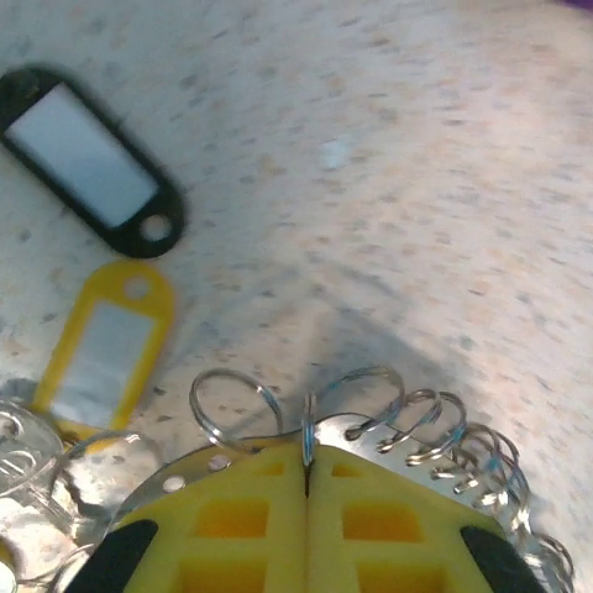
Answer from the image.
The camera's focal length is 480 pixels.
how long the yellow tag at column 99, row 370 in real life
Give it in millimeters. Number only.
45
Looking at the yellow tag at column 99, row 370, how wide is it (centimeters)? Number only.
2.3
